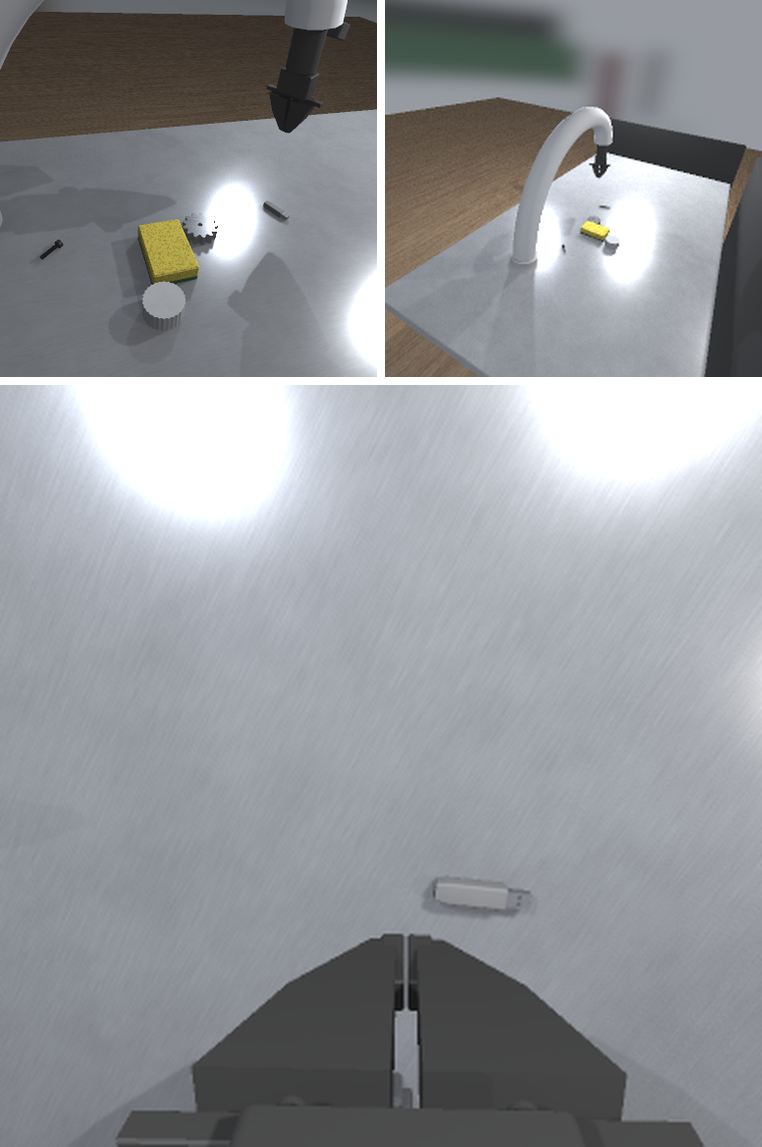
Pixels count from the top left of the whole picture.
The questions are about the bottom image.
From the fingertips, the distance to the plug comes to 0.126 m.
